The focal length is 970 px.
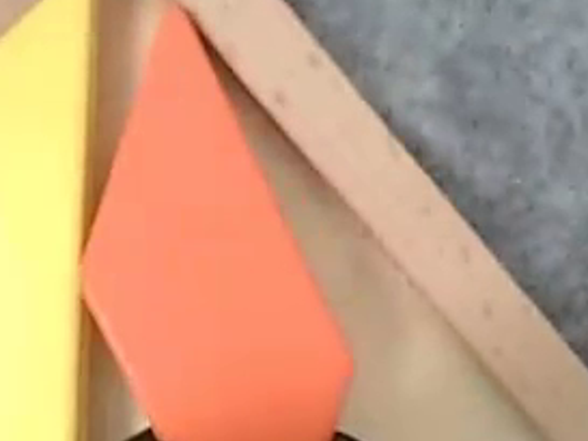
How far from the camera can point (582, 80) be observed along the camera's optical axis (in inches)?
5.23

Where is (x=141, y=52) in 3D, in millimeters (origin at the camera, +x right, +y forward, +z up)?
(-19, 124, 21)

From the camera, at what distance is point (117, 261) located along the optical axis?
113 mm

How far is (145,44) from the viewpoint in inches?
4.87

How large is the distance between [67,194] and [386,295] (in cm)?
4.5

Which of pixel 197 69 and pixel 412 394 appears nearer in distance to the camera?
pixel 197 69

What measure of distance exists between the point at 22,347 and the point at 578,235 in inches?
3.00

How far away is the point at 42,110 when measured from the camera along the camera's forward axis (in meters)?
0.12

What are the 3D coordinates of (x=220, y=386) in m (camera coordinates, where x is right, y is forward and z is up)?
(-0.009, 0.116, -0.020)

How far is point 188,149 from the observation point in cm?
11.3

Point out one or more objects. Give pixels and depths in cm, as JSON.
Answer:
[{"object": "orange parallelogram", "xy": [216, 313], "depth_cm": 11.5}]

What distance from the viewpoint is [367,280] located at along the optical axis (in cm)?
13.3

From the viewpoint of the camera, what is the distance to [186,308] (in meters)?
0.11

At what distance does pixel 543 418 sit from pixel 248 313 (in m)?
0.04

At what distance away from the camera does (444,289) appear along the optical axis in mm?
126

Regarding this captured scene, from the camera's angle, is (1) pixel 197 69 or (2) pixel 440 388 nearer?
(1) pixel 197 69

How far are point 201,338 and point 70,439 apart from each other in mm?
23
